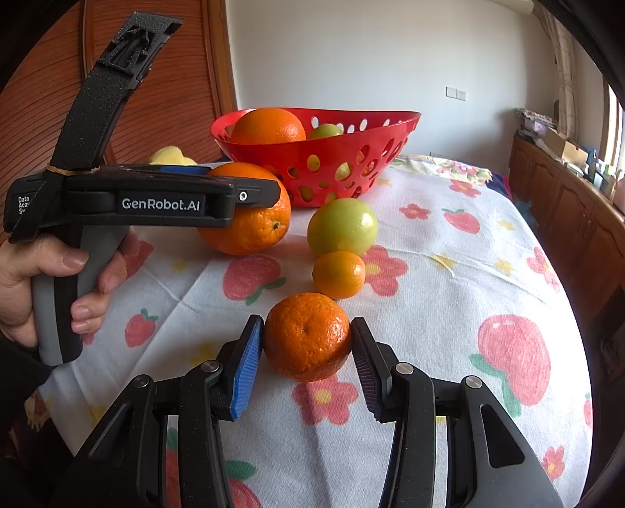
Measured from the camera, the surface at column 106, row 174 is 2.7 inches away.
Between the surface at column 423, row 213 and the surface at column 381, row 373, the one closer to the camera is the surface at column 381, row 373.
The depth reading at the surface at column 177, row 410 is 2.4 inches.
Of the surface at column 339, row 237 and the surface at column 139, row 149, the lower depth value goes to the surface at column 339, row 237.
